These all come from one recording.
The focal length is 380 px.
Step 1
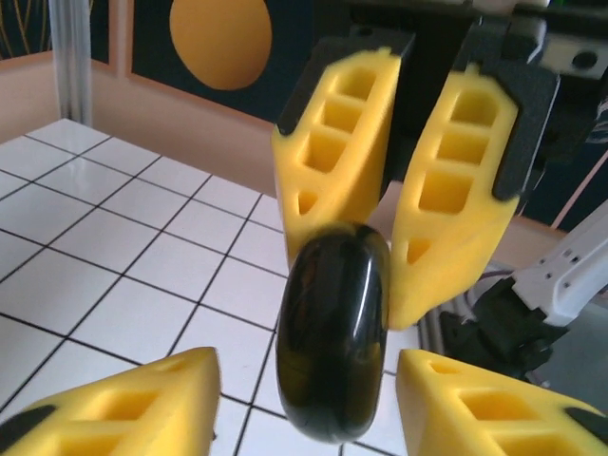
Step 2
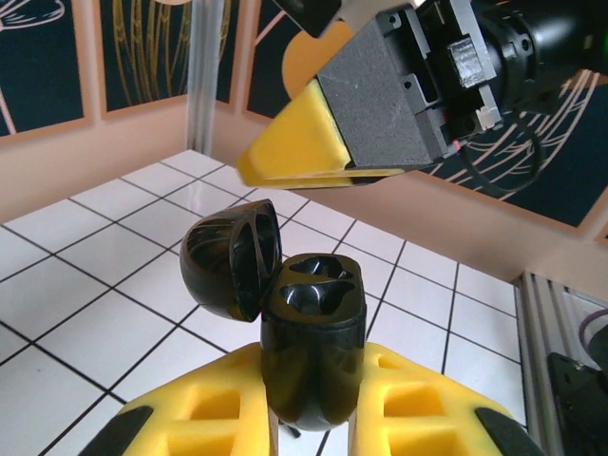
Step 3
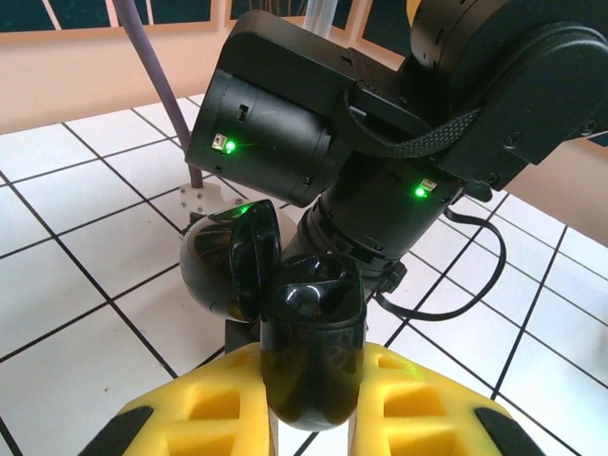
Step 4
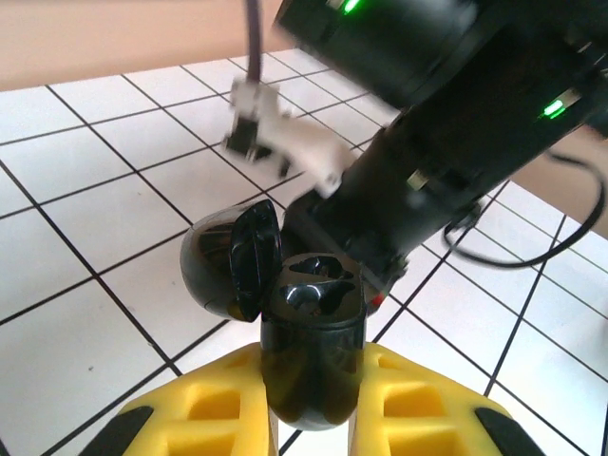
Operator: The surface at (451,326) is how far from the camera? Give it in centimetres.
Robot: approximately 37.2 cm
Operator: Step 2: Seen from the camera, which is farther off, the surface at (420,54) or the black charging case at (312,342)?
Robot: the surface at (420,54)
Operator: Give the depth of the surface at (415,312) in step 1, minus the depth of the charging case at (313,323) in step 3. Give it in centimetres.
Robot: 2.5 cm
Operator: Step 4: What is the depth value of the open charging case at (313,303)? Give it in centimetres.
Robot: approximately 7.8 cm
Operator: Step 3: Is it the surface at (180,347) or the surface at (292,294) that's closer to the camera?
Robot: the surface at (292,294)
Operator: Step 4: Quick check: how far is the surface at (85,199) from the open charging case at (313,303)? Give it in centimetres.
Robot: approximately 35.7 cm
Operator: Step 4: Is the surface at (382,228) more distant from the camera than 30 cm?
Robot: no
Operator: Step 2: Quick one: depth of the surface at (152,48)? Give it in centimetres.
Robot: approximately 64.7 cm
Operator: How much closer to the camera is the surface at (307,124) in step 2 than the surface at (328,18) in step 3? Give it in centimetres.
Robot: 63.6 cm
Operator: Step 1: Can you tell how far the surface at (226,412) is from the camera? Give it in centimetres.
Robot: approximately 36.9 cm
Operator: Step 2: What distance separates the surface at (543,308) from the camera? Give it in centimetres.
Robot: approximately 61.5 cm
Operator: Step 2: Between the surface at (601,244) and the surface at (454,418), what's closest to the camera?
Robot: the surface at (454,418)
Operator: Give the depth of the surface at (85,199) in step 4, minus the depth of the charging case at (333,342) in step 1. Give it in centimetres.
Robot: 29.0 cm
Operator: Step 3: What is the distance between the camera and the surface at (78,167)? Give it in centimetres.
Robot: approximately 44.6 cm
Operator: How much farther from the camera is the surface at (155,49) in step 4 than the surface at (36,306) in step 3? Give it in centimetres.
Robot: 25.9 cm
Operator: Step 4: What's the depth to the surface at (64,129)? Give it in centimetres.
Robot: approximately 42.3 cm
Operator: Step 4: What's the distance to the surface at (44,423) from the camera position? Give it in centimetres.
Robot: approximately 23.1 cm
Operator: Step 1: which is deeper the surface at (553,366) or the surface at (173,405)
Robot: the surface at (553,366)
